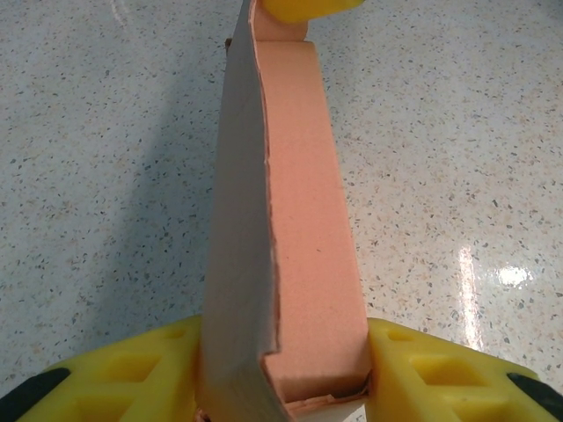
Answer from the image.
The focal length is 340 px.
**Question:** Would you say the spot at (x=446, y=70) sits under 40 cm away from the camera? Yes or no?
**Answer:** Yes.

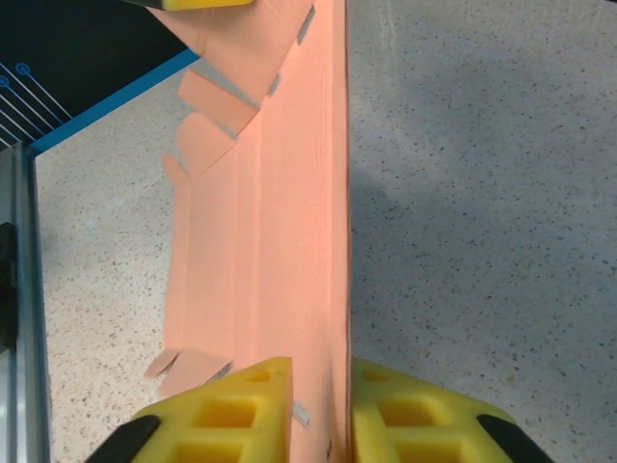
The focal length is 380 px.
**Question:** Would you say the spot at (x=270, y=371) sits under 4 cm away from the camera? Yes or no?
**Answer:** No.

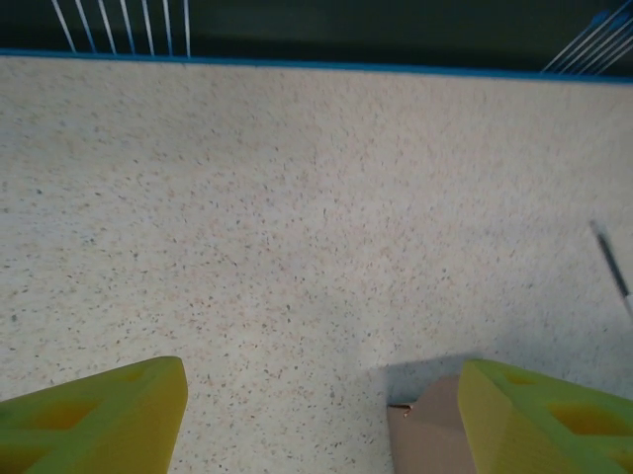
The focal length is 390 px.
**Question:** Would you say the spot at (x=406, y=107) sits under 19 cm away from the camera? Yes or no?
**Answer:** No.

